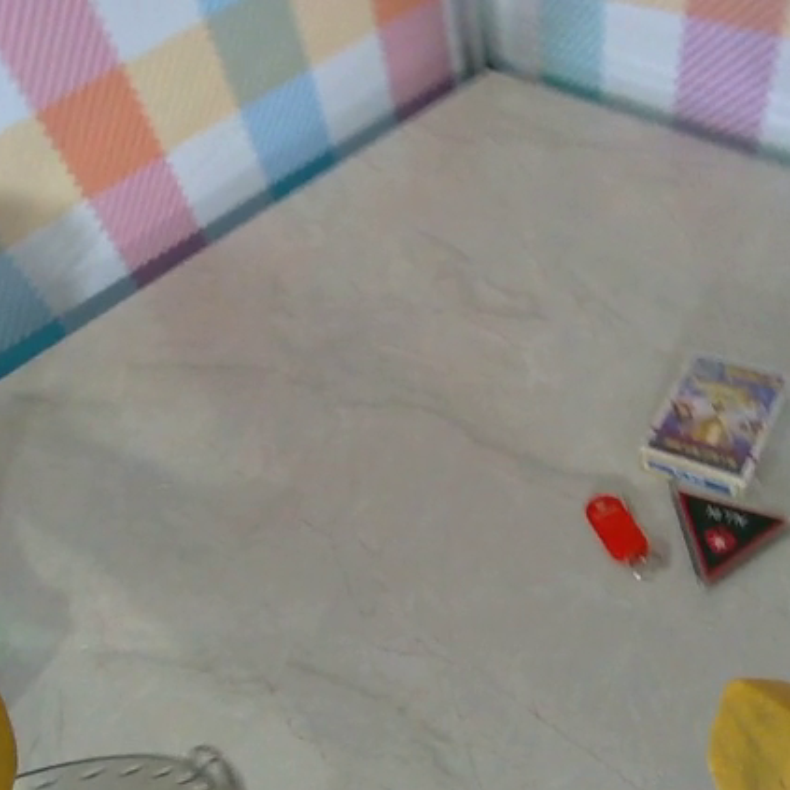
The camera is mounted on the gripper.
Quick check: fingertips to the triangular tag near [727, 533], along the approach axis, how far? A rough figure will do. That'd be 0.27 meters.
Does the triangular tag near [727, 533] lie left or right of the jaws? Right, judging by the image.
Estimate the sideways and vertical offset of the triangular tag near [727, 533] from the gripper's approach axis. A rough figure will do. It's 0.21 meters to the right and 0.15 meters down in the gripper's frame.
